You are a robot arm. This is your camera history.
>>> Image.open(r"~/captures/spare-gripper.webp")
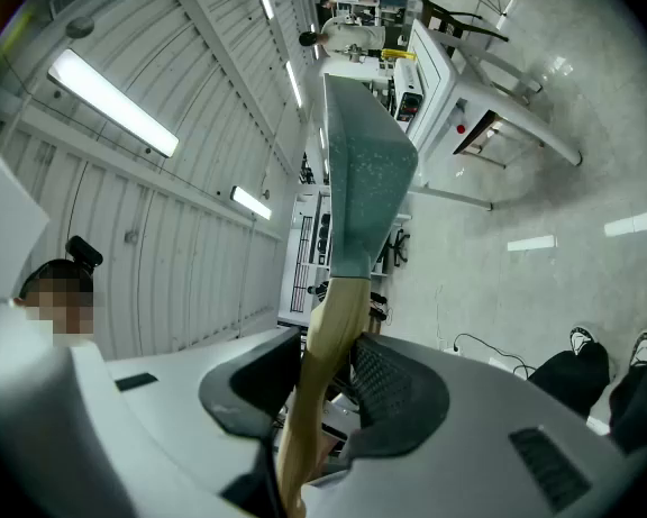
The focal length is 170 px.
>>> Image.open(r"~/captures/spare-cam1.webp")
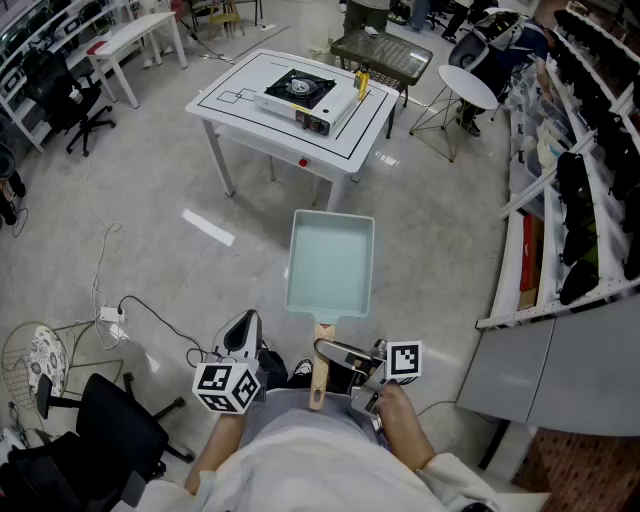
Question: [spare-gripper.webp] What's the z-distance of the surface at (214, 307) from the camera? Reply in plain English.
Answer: It's roughly 2.44 metres from the lens.

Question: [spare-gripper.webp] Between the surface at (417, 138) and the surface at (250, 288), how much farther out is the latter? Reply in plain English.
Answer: It's 2.97 metres deeper.

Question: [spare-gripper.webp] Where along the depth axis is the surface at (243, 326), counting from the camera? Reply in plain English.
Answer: I'd say 3.14 metres.

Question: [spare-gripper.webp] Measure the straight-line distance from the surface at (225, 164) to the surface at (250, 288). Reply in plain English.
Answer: The distance is about 2.44 metres.

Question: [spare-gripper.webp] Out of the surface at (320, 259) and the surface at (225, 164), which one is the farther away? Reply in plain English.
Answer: The surface at (320, 259) is the more distant one.

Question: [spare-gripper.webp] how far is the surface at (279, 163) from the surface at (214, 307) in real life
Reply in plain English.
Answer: Around 3.48 metres, point to point.

